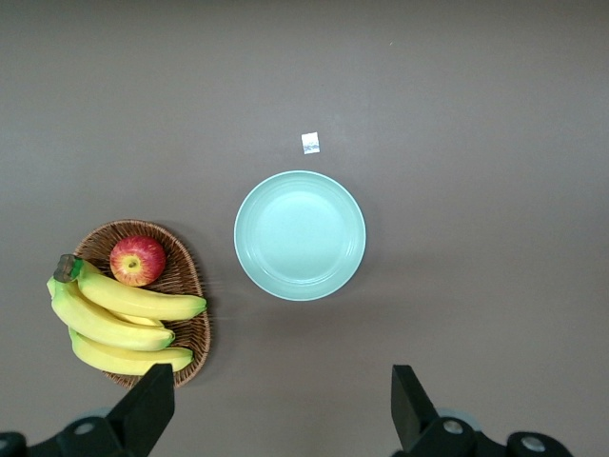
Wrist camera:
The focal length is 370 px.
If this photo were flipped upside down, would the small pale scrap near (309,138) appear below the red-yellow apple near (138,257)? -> yes
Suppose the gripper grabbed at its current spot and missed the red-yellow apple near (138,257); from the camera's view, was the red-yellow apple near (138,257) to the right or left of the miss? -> left
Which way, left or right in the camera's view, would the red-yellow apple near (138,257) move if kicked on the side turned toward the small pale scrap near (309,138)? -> left
